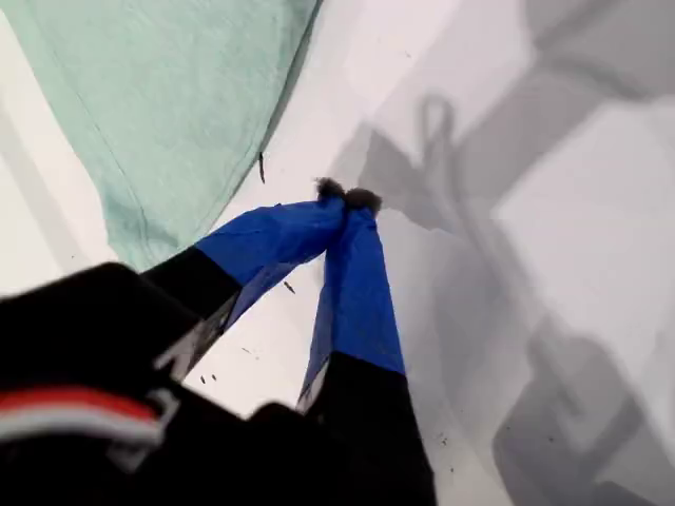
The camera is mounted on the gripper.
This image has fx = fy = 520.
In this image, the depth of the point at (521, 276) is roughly 14.8 cm.
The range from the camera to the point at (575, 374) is 14.7 cm.
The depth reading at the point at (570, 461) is 15.5 cm.
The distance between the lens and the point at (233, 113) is 19.8 cm.
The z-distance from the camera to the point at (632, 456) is 14.3 cm.
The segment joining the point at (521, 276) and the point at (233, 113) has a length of 12.0 cm.
